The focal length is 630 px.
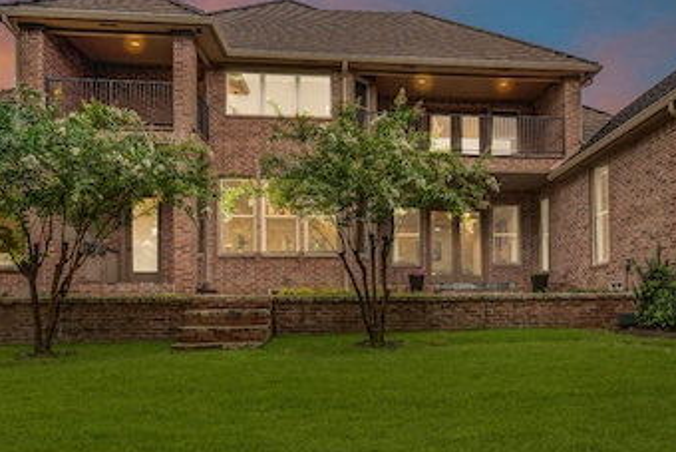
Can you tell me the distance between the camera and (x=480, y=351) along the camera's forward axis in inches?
344

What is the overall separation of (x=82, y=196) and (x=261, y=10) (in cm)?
1290

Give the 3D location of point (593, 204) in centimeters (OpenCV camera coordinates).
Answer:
(676, -58, 1613)

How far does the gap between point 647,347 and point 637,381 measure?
2419mm

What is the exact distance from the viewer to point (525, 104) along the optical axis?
2100 centimetres

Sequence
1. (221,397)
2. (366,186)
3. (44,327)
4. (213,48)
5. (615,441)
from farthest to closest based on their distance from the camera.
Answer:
(213,48) > (44,327) > (366,186) > (221,397) > (615,441)

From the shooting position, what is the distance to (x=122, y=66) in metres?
18.8

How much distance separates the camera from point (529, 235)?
20.0m

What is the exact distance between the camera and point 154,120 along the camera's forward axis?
17.2 meters

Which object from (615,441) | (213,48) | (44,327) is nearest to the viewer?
(615,441)

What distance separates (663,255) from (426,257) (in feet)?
26.8

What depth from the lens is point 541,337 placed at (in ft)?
34.8

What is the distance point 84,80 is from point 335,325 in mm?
9028

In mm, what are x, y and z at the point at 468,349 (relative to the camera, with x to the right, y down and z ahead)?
(1913, 1801, 9013)

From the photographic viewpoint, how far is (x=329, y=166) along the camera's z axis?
988cm

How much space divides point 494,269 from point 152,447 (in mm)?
15898

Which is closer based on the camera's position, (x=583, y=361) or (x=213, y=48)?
(x=583, y=361)

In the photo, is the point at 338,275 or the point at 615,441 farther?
the point at 338,275

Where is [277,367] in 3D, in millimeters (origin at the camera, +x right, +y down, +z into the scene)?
(-747, 1810, 8148)

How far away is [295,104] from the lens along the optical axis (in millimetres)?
18241

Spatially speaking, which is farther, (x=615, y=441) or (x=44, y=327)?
(x=44, y=327)

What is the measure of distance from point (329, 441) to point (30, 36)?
1444 cm

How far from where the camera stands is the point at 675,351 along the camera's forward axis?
26.7ft
